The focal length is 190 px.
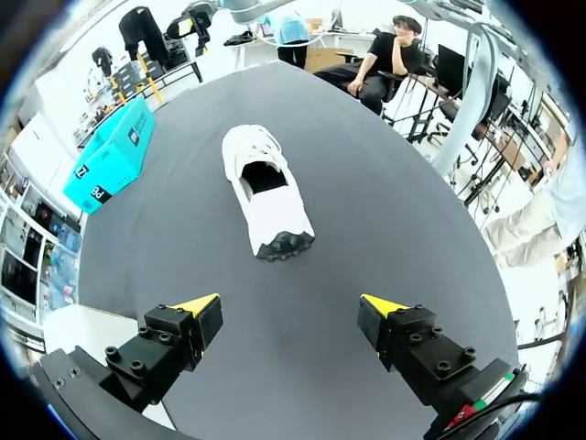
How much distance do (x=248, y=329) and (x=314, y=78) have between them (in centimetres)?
79.5

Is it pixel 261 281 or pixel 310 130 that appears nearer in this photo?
pixel 261 281

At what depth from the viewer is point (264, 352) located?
0.21 m

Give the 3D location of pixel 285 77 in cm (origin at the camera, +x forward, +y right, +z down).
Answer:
(60.8, -2.4, -58.5)

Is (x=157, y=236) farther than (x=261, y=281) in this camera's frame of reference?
Yes

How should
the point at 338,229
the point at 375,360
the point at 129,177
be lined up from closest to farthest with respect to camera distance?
the point at 375,360, the point at 338,229, the point at 129,177

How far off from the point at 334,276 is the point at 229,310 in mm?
156

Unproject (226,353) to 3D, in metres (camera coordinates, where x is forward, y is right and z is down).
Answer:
(0.214, -0.090, 0.178)

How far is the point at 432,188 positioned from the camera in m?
0.31

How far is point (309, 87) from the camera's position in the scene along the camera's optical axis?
0.54 meters

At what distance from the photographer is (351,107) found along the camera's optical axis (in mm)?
453

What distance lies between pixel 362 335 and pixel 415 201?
0.816ft

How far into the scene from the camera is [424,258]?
253 mm

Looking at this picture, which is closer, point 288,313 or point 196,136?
point 288,313

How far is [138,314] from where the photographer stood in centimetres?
24.0

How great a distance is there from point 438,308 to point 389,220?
16.8cm

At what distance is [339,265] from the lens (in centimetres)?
26.4

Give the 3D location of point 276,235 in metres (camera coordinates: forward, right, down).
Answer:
(0.212, -0.016, 0.012)

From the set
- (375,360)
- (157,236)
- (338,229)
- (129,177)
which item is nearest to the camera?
(375,360)

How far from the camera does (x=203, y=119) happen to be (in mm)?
505

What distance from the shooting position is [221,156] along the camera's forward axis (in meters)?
0.40

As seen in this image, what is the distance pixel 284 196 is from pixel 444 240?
0.941 feet

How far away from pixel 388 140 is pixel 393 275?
1.016 feet
